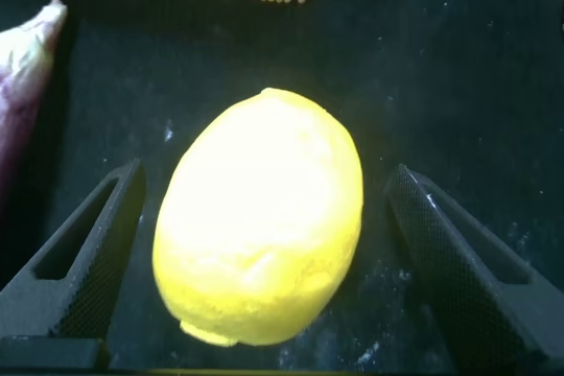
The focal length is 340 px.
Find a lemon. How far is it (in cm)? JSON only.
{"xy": [260, 213], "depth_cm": 8.6}
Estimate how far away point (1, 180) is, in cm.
12.5
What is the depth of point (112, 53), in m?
0.14
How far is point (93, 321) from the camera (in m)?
0.08
